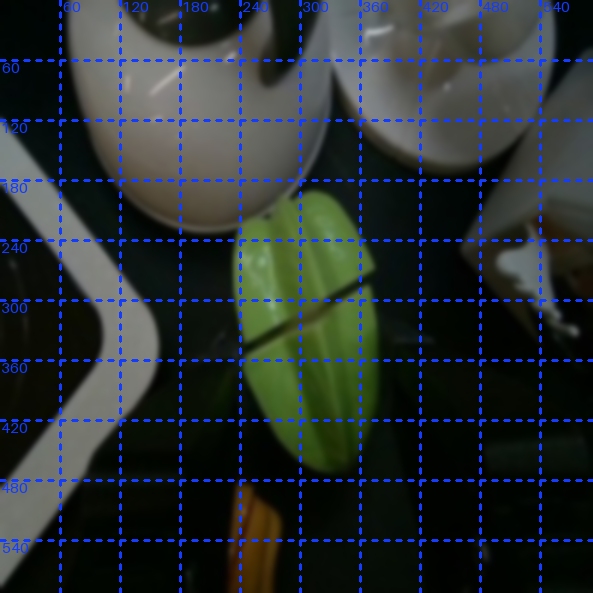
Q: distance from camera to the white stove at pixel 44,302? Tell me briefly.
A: Approximately 147 millimetres.
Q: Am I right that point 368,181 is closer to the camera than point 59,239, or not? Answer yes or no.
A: No
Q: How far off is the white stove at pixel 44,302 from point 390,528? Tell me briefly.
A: 158 millimetres or so.
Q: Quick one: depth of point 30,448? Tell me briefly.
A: About 142 millimetres.
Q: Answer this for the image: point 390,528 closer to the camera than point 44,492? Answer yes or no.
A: No
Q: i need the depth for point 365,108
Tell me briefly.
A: Depth: 180 millimetres.
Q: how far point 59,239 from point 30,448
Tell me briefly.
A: 61 millimetres or so.
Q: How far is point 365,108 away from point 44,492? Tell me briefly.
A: Approximately 180 millimetres.
